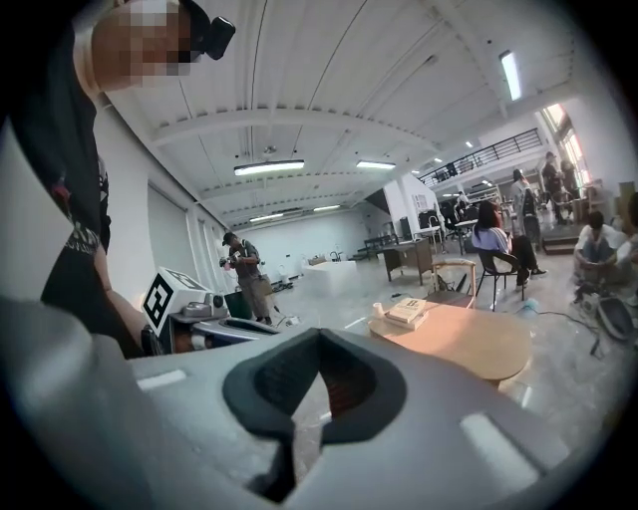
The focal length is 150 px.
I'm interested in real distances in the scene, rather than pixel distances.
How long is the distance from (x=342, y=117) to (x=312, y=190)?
9.430 ft

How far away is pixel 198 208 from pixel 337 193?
4.317 meters

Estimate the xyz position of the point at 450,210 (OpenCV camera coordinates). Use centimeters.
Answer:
(402.0, -132.7, 372.2)

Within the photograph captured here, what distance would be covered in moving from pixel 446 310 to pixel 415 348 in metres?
0.416

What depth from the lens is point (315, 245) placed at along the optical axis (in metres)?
5.020

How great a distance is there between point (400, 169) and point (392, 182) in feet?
3.089

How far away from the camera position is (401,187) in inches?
172.54

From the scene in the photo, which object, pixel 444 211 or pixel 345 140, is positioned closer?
pixel 345 140

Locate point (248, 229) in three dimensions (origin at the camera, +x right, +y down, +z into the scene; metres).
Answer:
(-2.426, -0.811, 4.802)

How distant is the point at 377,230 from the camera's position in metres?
5.305

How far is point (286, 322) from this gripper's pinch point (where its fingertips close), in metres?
2.566

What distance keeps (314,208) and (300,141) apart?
2853 mm

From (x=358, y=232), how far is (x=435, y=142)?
358.9cm

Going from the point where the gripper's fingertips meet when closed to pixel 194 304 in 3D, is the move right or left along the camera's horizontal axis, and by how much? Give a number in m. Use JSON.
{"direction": "left", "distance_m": 0.151}

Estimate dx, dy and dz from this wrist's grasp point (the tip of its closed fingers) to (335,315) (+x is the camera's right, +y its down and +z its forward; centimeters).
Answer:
(24.3, 90.7, 212.4)

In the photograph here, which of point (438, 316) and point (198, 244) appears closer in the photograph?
point (438, 316)

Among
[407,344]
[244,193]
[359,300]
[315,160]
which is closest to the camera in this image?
[407,344]

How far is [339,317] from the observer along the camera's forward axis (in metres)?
2.142

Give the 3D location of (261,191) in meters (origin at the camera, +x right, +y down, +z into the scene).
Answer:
(-1.558, -1.646, 3.701)

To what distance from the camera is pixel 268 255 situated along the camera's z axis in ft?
15.860

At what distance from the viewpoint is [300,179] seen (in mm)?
3636

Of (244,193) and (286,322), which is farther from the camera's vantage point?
(244,193)

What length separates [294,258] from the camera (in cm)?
491.2

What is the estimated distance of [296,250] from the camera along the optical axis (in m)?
4.936

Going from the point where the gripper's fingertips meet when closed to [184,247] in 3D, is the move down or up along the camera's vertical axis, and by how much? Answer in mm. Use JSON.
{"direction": "up", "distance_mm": 165}

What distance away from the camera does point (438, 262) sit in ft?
3.802

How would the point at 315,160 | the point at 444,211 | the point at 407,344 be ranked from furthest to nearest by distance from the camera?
the point at 444,211 > the point at 315,160 > the point at 407,344
